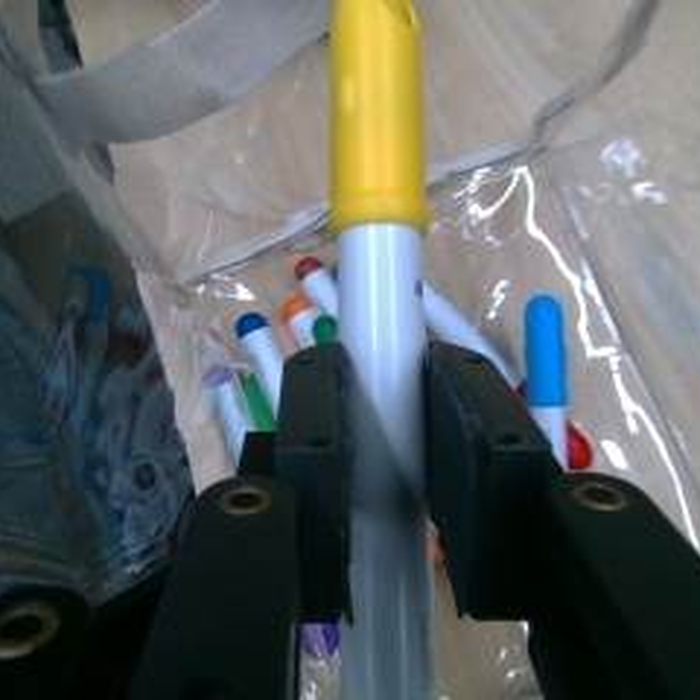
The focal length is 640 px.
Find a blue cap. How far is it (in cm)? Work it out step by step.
Position in the image: (546, 342)
Edge pixels: (541, 295), (548, 403)
Size in the image = √((548 - 541)² + (403 - 295)²) = 108 px
Physical size ≈ 4.6 cm
Distance from the camera = focal length · physical size / size in the image = 640 · 4.6 / 108 = 27.3 cm
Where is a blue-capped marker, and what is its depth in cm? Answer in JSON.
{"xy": [255, 331], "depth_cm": 29.4}
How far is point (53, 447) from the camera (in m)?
0.309
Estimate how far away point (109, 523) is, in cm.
30.9
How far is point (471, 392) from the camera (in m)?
0.089
